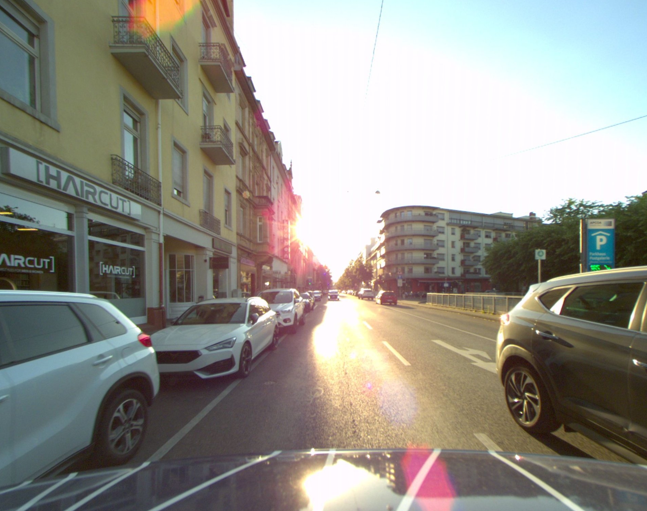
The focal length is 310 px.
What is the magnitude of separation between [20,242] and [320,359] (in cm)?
1222

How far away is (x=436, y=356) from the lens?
7260 mm

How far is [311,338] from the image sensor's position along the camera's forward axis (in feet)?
34.9

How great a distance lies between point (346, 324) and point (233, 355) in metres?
9.81

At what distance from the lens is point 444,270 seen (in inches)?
2530

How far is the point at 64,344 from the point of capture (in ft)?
8.24

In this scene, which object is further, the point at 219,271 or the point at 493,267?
the point at 493,267

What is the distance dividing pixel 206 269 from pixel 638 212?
93.9 ft

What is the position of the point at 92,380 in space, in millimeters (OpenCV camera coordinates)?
(-1908, 1037, 2519)

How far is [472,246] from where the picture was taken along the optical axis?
220ft

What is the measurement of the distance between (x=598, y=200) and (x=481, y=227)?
2727 cm

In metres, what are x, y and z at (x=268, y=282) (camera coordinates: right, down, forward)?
(-5.43, 2.83, 31.34)

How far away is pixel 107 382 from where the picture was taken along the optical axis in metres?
2.66

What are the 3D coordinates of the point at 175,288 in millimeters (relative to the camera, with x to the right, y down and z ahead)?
(-8026, 1849, 17046)

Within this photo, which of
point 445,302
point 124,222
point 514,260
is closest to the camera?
point 124,222

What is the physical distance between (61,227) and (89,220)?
0.69 m

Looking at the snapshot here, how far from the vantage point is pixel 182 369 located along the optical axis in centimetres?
484

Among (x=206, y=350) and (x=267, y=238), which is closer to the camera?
(x=206, y=350)

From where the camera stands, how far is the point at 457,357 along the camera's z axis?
274 inches

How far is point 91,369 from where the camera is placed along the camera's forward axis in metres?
2.59

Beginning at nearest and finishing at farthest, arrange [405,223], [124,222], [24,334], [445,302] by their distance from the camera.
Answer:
1. [24,334]
2. [124,222]
3. [445,302]
4. [405,223]

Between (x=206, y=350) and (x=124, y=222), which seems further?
(x=124, y=222)

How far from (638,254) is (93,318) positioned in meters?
28.2
